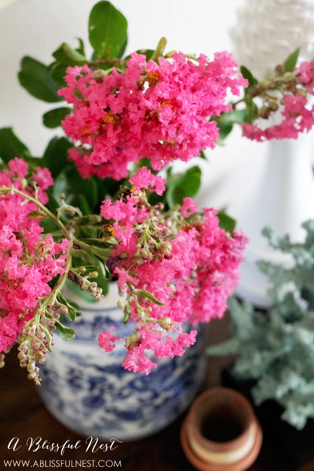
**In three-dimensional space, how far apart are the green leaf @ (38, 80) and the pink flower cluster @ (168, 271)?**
0.282 meters.

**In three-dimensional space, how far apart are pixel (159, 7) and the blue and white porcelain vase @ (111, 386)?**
0.435 meters.

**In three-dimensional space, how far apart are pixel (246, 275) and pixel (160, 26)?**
0.323 meters.

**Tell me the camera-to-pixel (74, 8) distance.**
0.686 meters.

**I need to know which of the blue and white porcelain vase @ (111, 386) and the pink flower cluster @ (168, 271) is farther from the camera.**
The blue and white porcelain vase.

